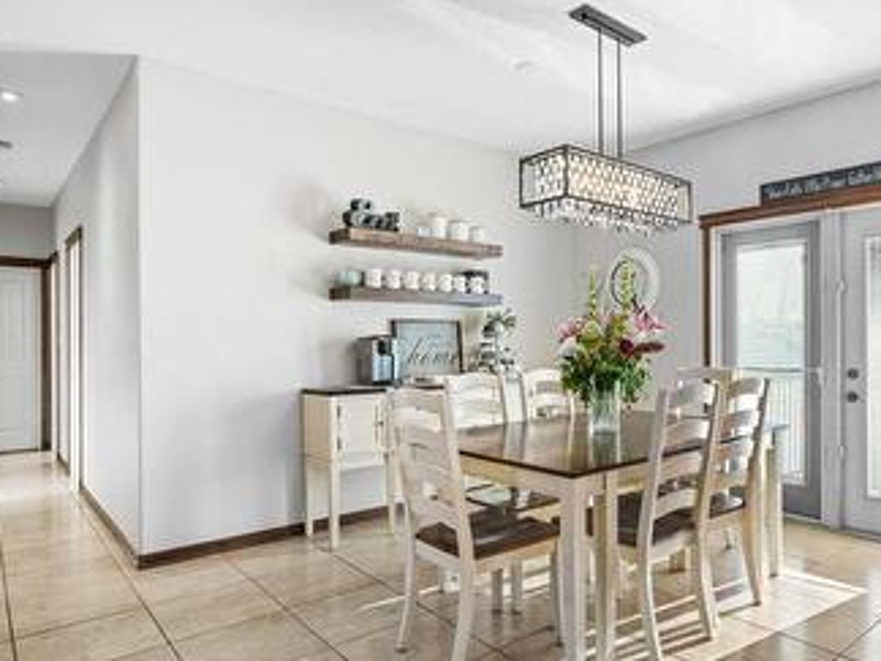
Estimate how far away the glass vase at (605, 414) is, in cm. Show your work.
Opposite edges: (605, 390), (605, 434)
Physical size ≈ 20.6 cm
Size in the image = 434 - 390 = 44 px
Focal length ≈ 690 px
Distance = focal length · physical size / size in the image = 690 · 20.6 / 44 = 323.0 cm
